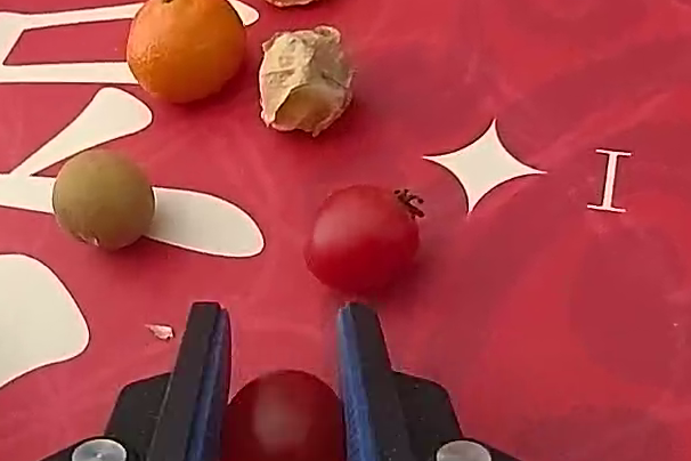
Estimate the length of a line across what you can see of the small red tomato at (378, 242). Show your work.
Actual size: about 2.3 cm
Opposite edges: (311, 231), (418, 249)
Apparent size = sqrt((418 - 311)^2 + (249 - 231)^2) = 109 px
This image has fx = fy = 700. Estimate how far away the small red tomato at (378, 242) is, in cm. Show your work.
Depth = focal length * actual size / apparent size = 700 * 2.3 / 109 = 14.8 cm
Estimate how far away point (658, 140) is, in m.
0.158
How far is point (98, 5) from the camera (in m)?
0.270
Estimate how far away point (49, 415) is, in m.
0.155
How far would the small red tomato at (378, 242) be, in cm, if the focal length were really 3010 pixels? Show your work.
Depth = focal length * actual size / apparent size = 3010 * 2.3 / 109 = 63.5 cm
